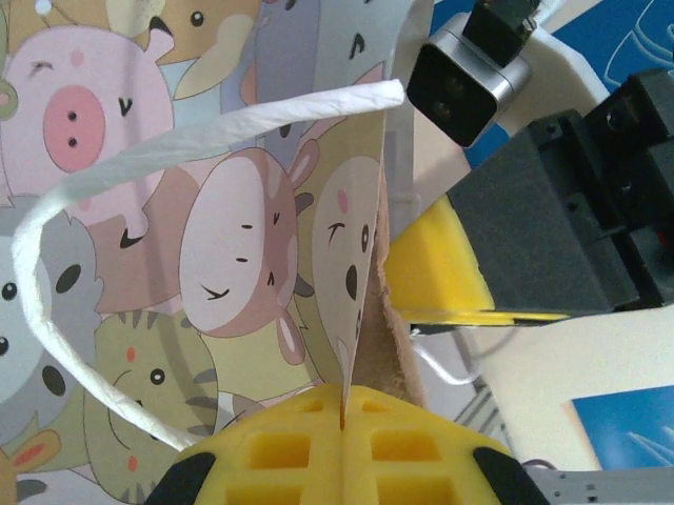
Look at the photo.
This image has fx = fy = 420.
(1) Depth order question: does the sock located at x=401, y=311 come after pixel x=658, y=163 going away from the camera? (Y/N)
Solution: I don't see the sock anywhere in the frame.
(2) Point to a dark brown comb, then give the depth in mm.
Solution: This photo doesn't show any dark brown comb.
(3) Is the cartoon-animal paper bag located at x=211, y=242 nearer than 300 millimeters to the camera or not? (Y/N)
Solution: Y
